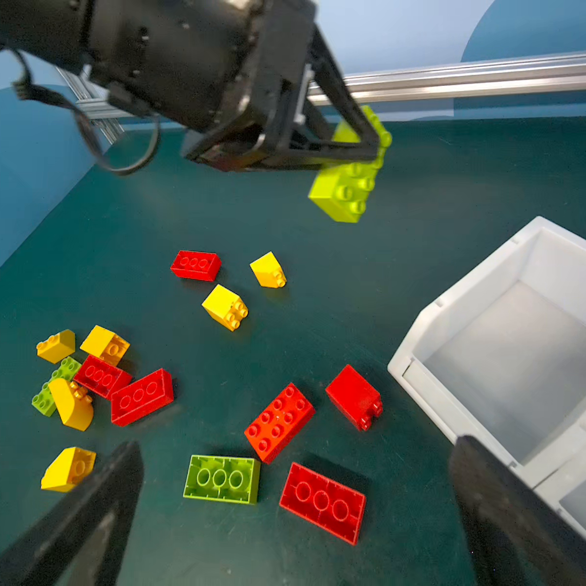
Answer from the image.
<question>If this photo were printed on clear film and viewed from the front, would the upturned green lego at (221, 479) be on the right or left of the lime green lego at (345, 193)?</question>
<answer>left</answer>
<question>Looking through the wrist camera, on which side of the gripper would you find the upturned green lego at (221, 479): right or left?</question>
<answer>left</answer>
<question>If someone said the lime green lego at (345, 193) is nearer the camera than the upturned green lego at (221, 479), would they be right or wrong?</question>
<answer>right</answer>
